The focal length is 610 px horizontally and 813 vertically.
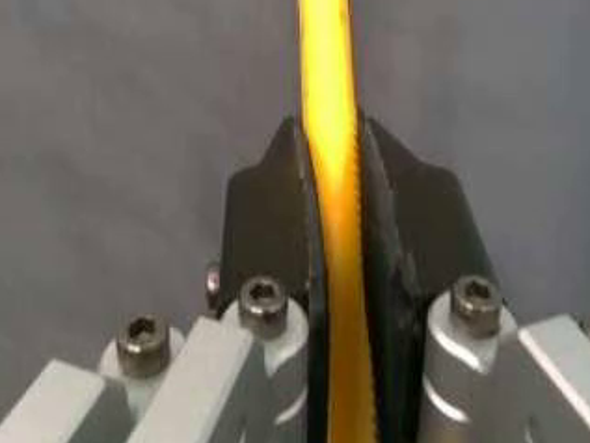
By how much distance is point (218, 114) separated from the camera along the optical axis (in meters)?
0.156

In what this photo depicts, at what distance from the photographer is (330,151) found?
126mm

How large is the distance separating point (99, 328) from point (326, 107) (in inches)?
2.64

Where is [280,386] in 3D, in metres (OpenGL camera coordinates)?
(-0.002, -0.017, -0.086)

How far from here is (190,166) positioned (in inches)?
6.04

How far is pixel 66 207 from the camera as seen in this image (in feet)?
0.479

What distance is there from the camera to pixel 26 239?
0.143m

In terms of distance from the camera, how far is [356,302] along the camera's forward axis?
0.396 feet

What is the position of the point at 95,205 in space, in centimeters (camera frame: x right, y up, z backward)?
(-4.9, 0.3, -14.8)

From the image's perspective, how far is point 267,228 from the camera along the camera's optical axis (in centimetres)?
10.5

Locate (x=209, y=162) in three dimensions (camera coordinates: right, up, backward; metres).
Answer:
(-0.022, 0.011, -0.155)

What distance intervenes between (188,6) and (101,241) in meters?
0.051

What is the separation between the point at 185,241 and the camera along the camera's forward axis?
0.151 meters

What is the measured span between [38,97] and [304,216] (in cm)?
8.0

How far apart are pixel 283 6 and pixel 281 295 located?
89mm

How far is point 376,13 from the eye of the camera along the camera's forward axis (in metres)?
0.170
